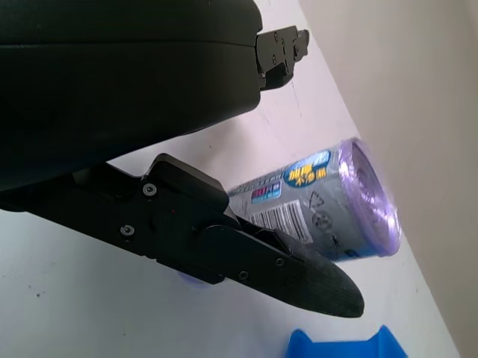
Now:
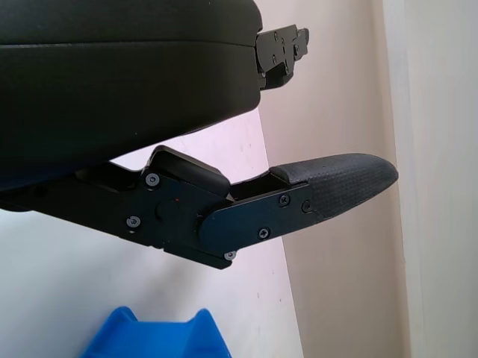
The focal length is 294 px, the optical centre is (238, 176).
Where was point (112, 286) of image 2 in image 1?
[283, 313]
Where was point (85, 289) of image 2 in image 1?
[267, 320]
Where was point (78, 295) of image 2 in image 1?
[264, 326]
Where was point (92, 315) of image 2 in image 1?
[277, 341]
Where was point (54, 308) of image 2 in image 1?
[252, 340]
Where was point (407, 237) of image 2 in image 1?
out of view
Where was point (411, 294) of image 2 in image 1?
out of view
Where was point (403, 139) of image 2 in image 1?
out of view
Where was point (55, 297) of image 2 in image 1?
[250, 331]
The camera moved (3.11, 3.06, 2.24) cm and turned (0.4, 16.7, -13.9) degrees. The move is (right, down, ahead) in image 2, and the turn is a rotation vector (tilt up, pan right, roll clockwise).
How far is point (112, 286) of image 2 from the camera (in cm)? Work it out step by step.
Match in image 1: (283, 313)
Lens distortion: small
Without the rotation = (283, 313) rotated by (-0.4, -16.7, 13.9) degrees = (162, 314)
Shift in x = 162 - 112 = 50 px
Pixels from centre = 162 - 238 = -76 px
Depth = (focal length * move right - pixels from centre * move ahead) / shift = (294 * 3.11 - (-76) * 2.24) / 50 = (914.34 - (-170.24)) / 50 = 1084.58 / 50 = 21.7 cm
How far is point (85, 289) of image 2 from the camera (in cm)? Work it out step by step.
Match in image 1: (267, 320)
Lens distortion: small
Without the rotation = (267, 320) rotated by (-0.4, -16.7, 13.9) degrees = (144, 319)
Shift in x = 144 - 85 = 59 px
Pixels from centre = 144 - 238 = -94 px
Depth = (focal length * move right - pixels from centre * move ahead) / shift = (294 * 3.11 - (-94) * 2.24) / 59 = (914.34 - (-210.56)) / 59 = 1124.9 / 59 = 19.1 cm
